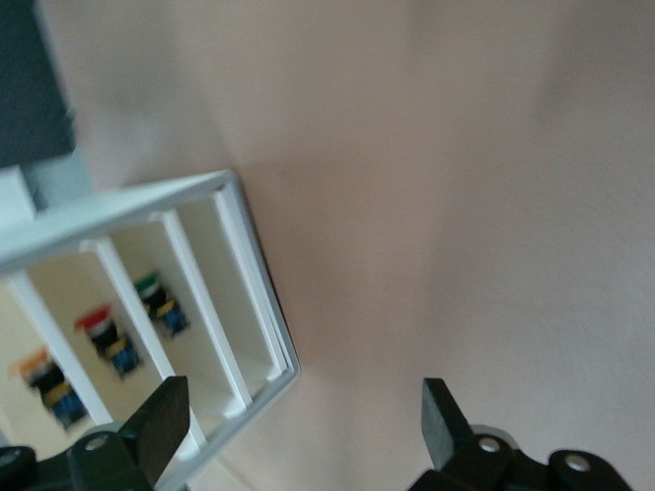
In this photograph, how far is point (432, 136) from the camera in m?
0.283

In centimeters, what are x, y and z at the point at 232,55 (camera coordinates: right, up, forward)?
(-9.3, 18.4, 37.4)

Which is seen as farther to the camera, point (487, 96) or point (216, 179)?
point (216, 179)

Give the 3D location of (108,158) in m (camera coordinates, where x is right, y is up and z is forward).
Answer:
(-0.364, 0.151, 0.647)

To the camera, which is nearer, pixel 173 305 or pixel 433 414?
pixel 433 414

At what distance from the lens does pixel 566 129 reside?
0.752 feet

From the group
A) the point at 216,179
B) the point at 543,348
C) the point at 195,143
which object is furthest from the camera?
the point at 195,143

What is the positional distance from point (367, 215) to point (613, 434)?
24.8 cm

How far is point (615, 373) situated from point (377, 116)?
0.249 meters

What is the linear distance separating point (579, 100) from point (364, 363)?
0.321 metres

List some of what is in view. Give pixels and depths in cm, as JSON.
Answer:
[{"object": "red-capped button", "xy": [96, 325], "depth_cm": 42.0}, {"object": "green-capped button", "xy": [149, 287], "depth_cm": 47.4}]

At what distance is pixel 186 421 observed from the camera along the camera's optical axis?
14.8 cm

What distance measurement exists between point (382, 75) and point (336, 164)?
0.087m

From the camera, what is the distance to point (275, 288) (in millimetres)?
492

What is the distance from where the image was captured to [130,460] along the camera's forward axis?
0.094 metres

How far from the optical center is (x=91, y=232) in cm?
33.3

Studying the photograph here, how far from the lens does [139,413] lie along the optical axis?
0.121 m

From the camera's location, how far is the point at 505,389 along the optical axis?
13.11 inches
